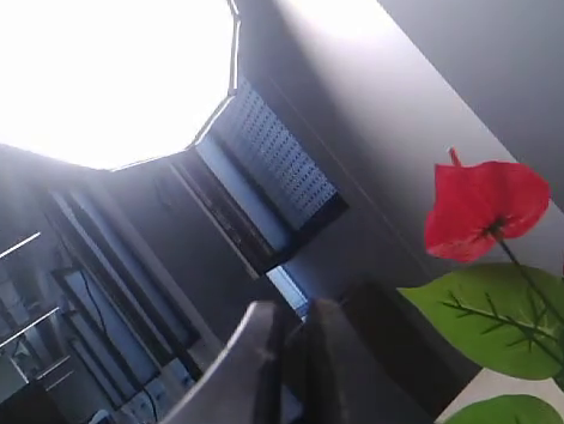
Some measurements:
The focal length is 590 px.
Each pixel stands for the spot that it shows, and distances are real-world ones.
range the point at <558, 79> to the point at <522, 201> = 29.7 in
dist the point at <389, 404> to the point at <526, 143> = 48.3 in
relative depth the point at <526, 143> wrt the point at <389, 404> = 43.9 in
